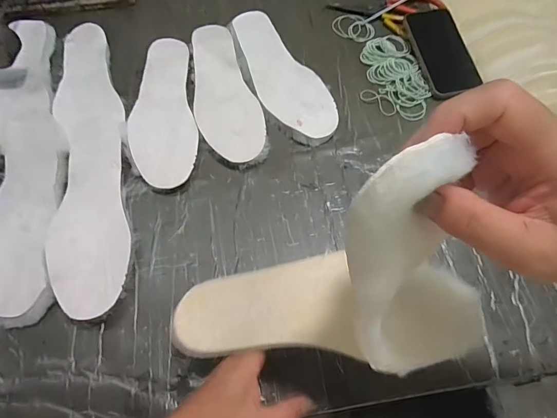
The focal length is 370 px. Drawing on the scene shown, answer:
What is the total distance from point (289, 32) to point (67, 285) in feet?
1.689

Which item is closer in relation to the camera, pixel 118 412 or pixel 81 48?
pixel 118 412

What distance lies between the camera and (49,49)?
2.015 feet

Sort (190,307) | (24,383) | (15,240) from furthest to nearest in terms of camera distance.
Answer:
(15,240) > (24,383) > (190,307)

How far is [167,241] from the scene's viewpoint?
1.532ft

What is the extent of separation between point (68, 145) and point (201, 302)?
31.7cm

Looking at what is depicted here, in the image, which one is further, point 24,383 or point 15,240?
point 15,240

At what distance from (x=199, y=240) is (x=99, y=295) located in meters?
0.126

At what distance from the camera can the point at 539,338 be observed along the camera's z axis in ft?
1.326

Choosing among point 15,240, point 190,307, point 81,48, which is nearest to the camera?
point 190,307

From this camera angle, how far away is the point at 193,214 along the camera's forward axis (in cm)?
48.4

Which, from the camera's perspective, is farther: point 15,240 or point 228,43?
point 228,43

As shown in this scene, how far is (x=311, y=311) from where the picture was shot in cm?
31.1

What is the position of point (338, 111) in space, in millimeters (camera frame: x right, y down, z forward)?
(85, -138, 531)

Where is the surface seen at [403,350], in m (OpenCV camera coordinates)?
(0.096, 0.108, 0.286)

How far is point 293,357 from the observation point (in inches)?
15.81

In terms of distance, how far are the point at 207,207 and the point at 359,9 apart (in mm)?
433

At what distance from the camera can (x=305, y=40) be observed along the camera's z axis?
2.061 feet

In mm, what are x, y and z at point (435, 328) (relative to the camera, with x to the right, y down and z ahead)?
(124, 95, 296)

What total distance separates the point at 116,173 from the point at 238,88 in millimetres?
215

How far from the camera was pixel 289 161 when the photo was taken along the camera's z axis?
1.695 ft

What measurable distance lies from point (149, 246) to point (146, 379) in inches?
5.96

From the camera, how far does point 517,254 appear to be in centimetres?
17.2
